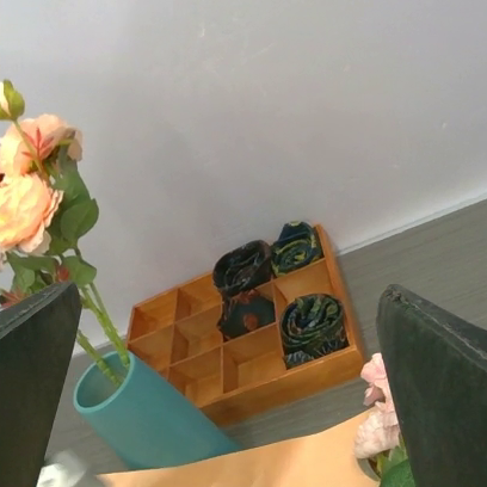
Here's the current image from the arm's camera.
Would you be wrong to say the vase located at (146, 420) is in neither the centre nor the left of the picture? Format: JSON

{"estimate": "yes"}

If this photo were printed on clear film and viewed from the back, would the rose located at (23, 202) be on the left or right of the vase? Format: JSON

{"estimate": "right"}

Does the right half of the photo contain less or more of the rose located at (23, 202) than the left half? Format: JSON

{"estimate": "less"}

